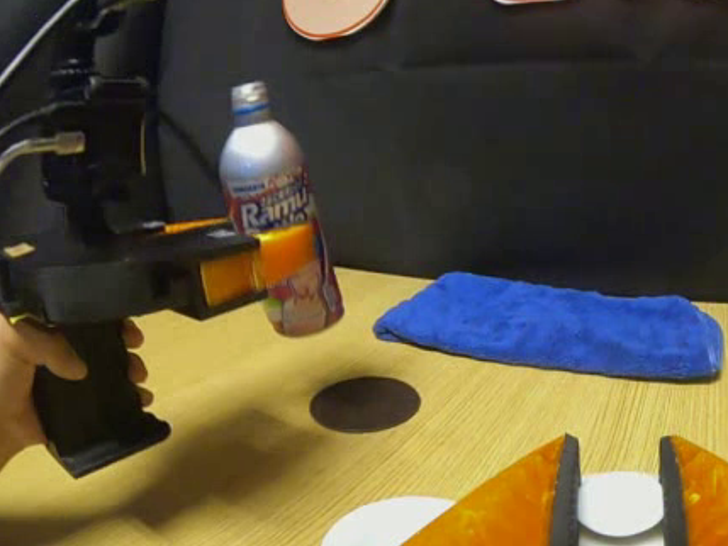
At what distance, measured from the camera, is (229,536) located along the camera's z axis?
0.310 meters

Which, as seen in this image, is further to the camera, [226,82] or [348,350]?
[226,82]

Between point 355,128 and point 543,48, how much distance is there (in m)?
0.314

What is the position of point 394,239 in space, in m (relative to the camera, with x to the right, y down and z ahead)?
(0.045, -0.054, 0.796)

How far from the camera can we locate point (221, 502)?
13.66 inches

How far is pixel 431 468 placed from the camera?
360 millimetres

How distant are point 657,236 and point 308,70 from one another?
1.926 ft

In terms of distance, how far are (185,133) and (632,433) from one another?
105.8cm

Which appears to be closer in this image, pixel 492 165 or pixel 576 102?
pixel 576 102

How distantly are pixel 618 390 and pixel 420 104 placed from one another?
47.3 cm

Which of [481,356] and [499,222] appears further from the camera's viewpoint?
[499,222]

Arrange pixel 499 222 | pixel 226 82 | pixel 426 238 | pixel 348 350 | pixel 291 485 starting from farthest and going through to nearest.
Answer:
pixel 226 82, pixel 426 238, pixel 499 222, pixel 348 350, pixel 291 485

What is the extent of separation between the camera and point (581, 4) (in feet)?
1.597

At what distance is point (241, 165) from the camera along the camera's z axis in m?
0.322

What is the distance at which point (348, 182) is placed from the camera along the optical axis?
813mm

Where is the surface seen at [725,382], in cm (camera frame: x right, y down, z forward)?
(28.9, 11.6, 37.4)

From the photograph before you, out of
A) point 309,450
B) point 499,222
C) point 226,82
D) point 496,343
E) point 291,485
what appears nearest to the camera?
point 291,485

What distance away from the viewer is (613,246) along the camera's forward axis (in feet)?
1.882

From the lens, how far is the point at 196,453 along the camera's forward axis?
0.412m

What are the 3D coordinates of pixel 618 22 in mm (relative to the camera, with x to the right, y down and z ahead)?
(246, -300, 466)

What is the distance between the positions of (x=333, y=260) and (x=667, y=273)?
20.68 inches

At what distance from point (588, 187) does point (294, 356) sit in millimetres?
391

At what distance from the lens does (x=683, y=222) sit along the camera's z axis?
504 millimetres
